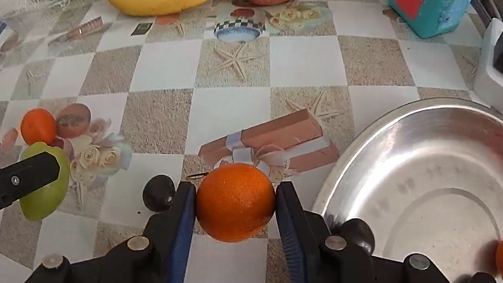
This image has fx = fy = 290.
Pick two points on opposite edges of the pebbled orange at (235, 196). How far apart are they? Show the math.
True size ~ 3.3 cm
Endpoints: (235, 163), (235, 242)
Apparent size = 242 - 163 = 79 px
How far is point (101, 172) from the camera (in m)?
0.22
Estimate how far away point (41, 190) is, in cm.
14.1
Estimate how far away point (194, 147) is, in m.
0.22
